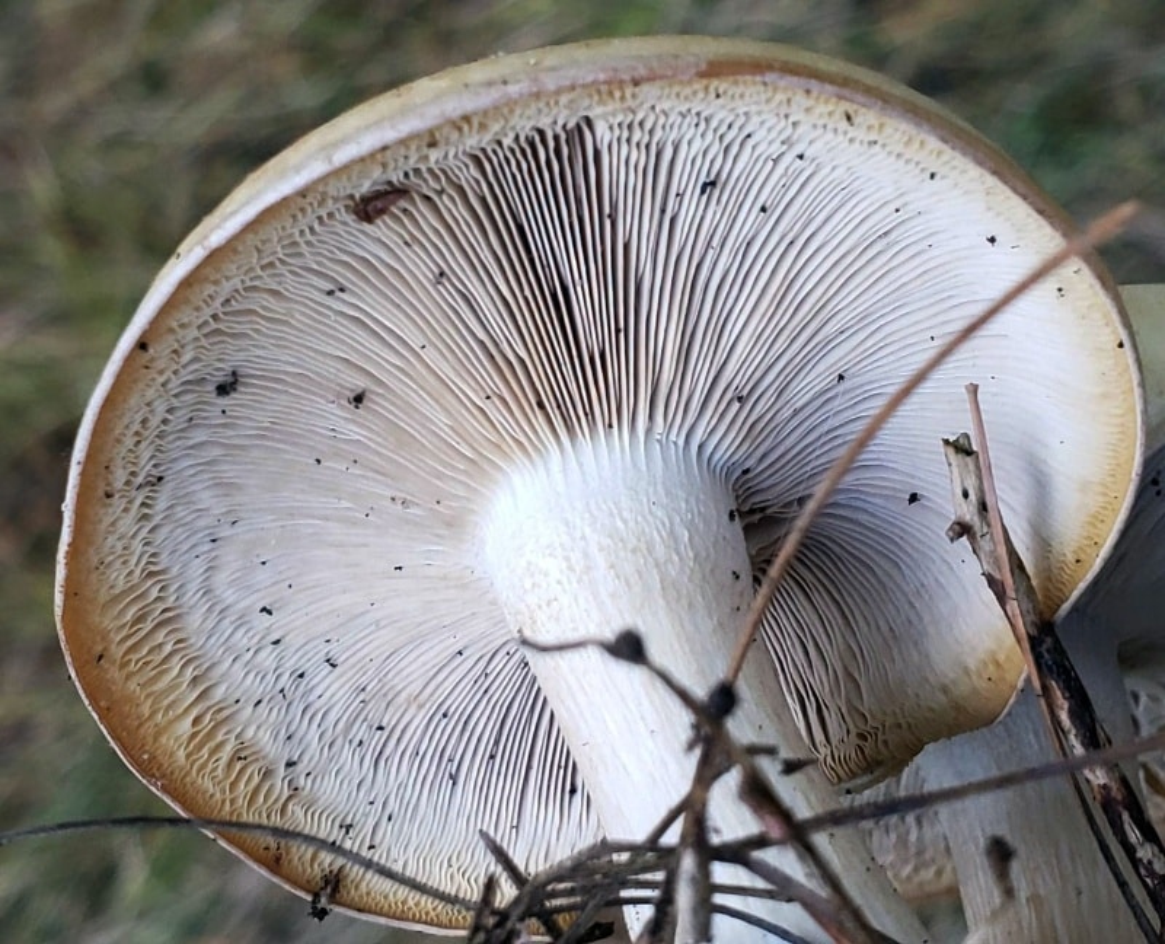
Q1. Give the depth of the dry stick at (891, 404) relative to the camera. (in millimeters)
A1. 148 mm

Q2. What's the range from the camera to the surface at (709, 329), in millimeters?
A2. 169 mm

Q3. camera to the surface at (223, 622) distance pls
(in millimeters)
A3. 188 mm

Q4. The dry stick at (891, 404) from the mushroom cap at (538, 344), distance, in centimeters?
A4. 3.5 cm

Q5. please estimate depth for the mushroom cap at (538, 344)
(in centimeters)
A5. 16.6 cm

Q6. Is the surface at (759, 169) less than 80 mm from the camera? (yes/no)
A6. no

